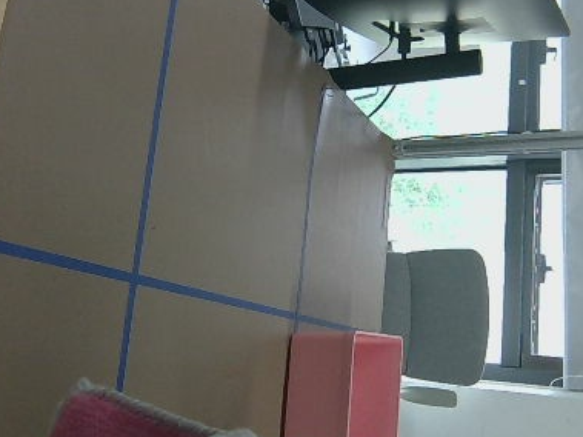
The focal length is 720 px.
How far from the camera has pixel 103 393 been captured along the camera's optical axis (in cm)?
30.4

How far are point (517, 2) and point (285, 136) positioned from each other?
0.37 meters

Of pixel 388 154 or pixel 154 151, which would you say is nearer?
pixel 154 151

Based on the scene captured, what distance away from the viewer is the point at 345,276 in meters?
1.24

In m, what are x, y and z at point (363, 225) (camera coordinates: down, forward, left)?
(0.013, 1.321, -0.133)

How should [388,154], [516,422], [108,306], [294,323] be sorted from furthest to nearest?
[516,422] > [388,154] > [294,323] > [108,306]

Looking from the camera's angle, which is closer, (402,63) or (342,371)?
(342,371)

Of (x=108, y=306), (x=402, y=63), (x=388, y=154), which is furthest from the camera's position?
(x=388, y=154)

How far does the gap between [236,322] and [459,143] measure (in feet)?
2.56

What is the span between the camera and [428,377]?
2.24m

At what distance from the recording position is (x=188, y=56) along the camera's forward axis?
2.645 ft

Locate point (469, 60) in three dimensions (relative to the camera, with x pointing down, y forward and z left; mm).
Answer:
(-248, 1135, -280)

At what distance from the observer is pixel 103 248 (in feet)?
2.21

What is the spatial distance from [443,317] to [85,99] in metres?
1.77

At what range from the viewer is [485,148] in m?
1.46

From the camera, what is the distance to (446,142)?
150.9 centimetres

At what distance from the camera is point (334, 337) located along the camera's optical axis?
1016 mm

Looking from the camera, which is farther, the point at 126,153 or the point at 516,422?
the point at 516,422

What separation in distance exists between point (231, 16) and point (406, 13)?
1.030 feet

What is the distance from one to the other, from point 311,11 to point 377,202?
386mm

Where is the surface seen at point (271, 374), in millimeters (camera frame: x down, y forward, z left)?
(216, 986, 28)

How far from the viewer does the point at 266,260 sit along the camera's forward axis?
97.4 cm

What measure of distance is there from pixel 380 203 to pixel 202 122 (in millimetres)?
650
